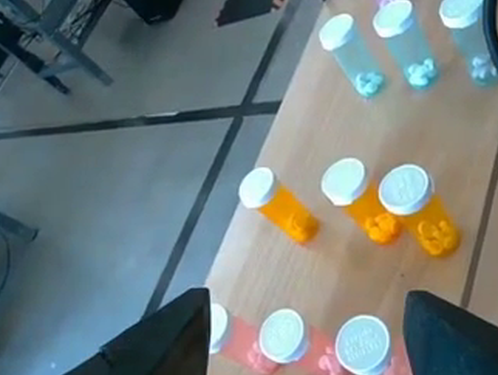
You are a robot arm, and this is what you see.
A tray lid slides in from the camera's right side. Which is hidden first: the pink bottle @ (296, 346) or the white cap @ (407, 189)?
The white cap
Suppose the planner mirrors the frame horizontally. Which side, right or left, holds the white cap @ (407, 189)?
Left
